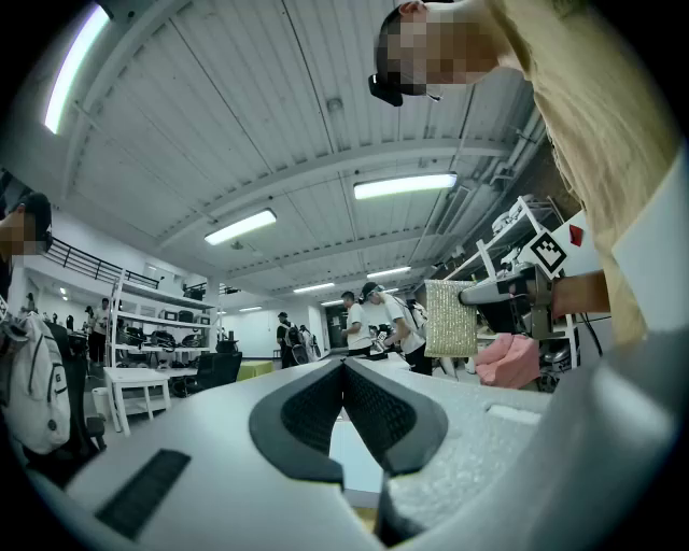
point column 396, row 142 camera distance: 1503 millimeters.
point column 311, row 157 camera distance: 1613 millimeters.
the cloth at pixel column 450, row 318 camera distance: 239 millimeters.
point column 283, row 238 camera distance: 3001 millimeters.
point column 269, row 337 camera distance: 5285 millimeters.
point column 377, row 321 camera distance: 5802 millimeters.
